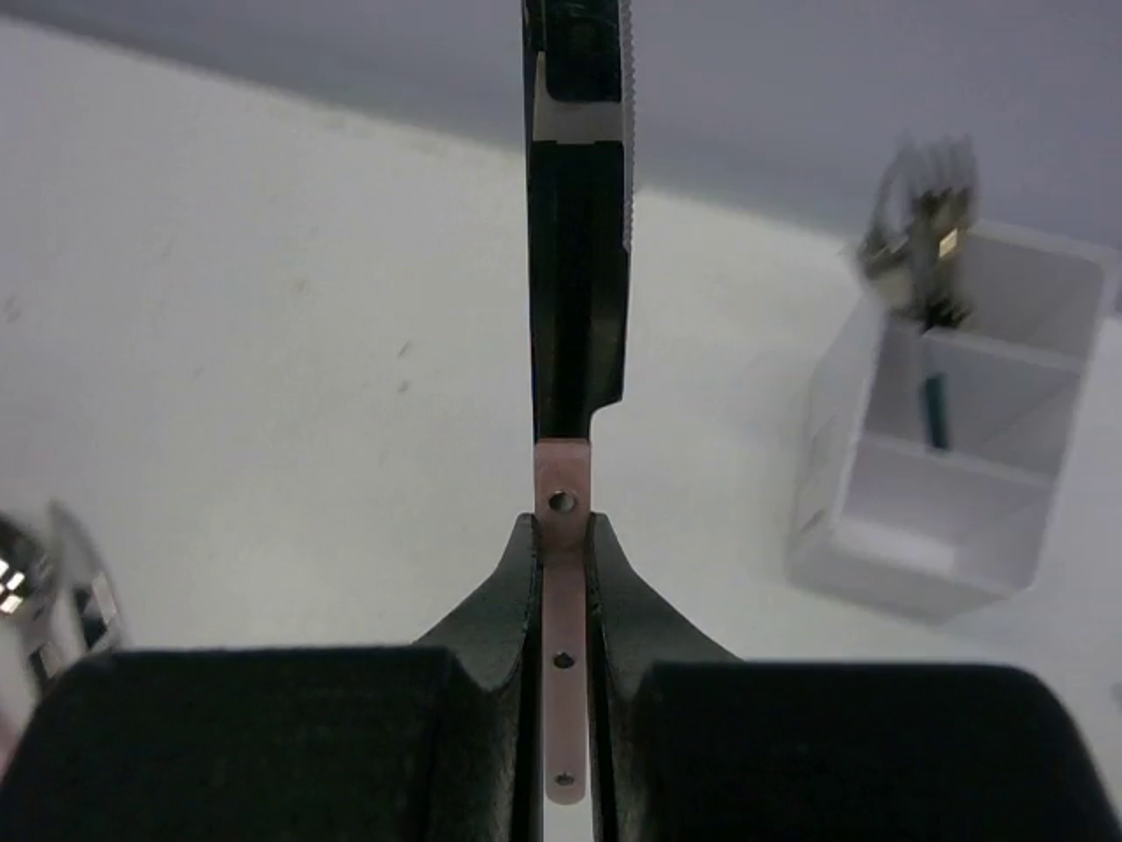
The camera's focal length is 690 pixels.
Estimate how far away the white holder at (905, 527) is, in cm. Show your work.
Actual size ≈ 13.3 cm
Edges: (813, 376), (1064, 450)
Apparent size = √((1064 - 813)² + (450 - 376)²) = 262 px
Distance from the camera = focal length · actual size / apparent size = 690 · 13.3 / 262 = 35.0 cm
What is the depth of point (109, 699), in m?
0.033
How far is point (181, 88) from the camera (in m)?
0.528
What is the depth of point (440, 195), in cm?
48.8
